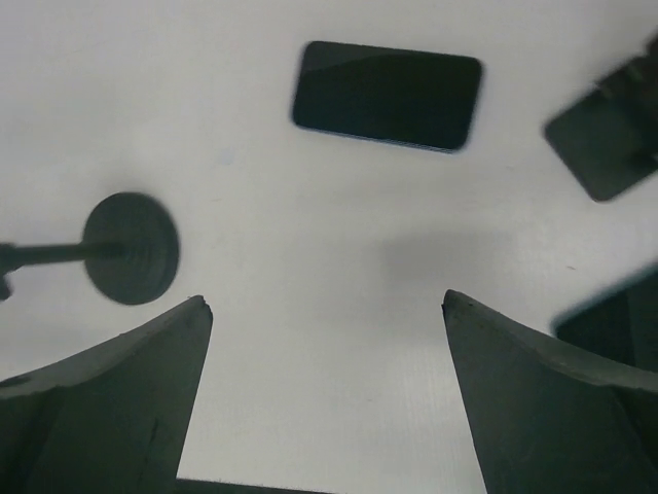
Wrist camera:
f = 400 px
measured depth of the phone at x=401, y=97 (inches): 12.3
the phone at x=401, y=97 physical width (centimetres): 7.1
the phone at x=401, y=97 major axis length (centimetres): 14.4
